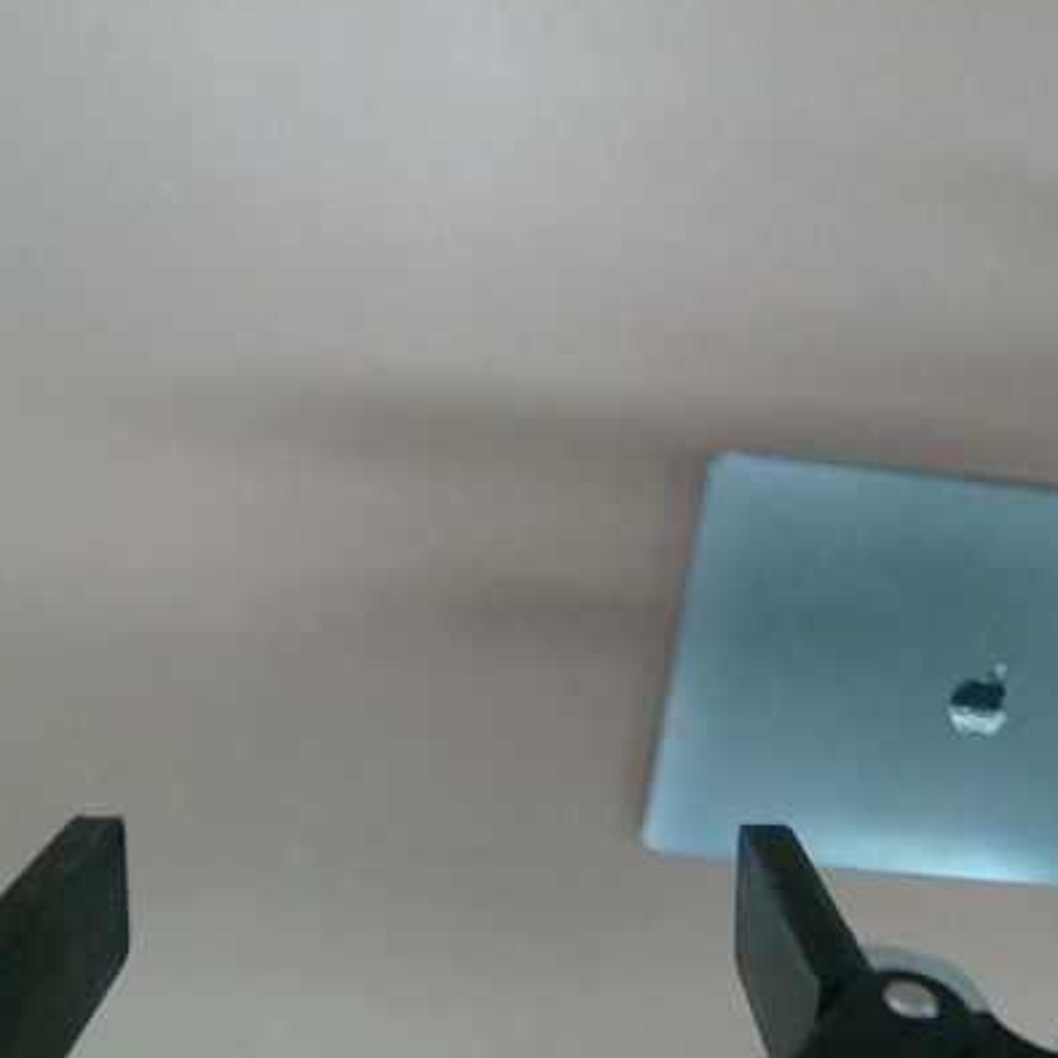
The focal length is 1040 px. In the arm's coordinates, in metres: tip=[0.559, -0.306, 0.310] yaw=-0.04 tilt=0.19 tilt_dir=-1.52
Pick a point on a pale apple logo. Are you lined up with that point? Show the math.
Pale apple logo: at (978, 700)
Spot straight below the gripper: (464, 397)
Error right in the picture ≈ 0.246 m
Error up in the picture ≈ -0.156 m
Picture right, in the arm's axes = (cos(yaw), sin(yaw)) = (cos(-0.04), sin(-0.04)) = (0.999, -0.040)
Picture up, in the arm's axes = (-sin(yaw), cos(yaw)) = (0.040, 0.999)
Move = error right × picture right + error up × picture up = 0.246 × (0.999, -0.040) + (-0.156) × (0.040, 0.999) = (0.240, -0.166) m
Target = tip + move = (0.559, -0.306) + (0.240, -0.166) = (0.799, -0.472) m
Length of the move = √(0.240² + (-0.166)²) = 0.292 m
Lined up (within 0.02 m)? 0.292 ≥ 0.02, so no
